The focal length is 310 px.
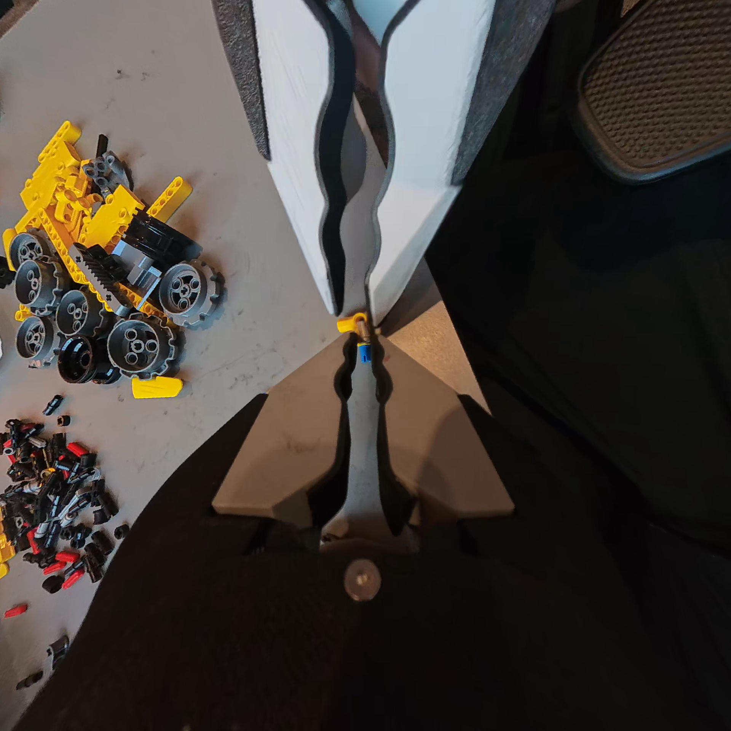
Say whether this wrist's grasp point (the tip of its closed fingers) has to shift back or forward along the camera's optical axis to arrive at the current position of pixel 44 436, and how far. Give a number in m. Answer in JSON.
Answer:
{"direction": "forward", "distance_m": 0.065}

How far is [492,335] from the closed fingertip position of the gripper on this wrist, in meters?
0.13

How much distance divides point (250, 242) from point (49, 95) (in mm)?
254

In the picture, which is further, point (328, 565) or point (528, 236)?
point (528, 236)

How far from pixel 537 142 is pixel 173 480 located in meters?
0.30

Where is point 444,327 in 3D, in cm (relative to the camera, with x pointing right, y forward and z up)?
(3.8, 14.6, 1.8)

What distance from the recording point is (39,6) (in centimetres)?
26.9

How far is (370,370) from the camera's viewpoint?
0.15 meters

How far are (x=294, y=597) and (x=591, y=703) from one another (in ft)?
0.13

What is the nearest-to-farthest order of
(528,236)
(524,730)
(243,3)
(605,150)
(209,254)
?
(524,730), (243,3), (605,150), (209,254), (528,236)

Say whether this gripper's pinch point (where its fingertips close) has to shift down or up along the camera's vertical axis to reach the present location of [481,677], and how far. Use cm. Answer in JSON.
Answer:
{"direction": "down", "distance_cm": 5.6}

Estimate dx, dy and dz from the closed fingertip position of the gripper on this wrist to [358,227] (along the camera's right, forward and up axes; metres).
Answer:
(-0.003, 0.011, 0.059)

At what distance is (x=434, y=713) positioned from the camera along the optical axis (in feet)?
0.12

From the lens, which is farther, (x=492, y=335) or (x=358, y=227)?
(x=492, y=335)

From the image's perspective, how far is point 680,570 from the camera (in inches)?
8.35

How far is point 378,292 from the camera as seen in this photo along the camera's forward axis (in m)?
0.12

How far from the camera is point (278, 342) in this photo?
0.17 meters

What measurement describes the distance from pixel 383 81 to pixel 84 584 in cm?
30.4

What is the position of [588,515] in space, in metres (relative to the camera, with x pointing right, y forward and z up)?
(0.183, 0.252, -0.123)

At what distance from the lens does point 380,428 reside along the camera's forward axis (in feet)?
0.28

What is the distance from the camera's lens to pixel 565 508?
0.211 ft

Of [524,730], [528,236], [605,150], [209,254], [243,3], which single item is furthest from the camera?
[528,236]

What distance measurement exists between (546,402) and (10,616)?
1.315 ft

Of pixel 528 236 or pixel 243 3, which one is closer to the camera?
pixel 243 3

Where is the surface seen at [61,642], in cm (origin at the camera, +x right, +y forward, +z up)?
(-18.9, 19.1, -17.2)

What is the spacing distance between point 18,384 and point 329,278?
27.1cm

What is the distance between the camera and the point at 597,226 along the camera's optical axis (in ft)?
0.67
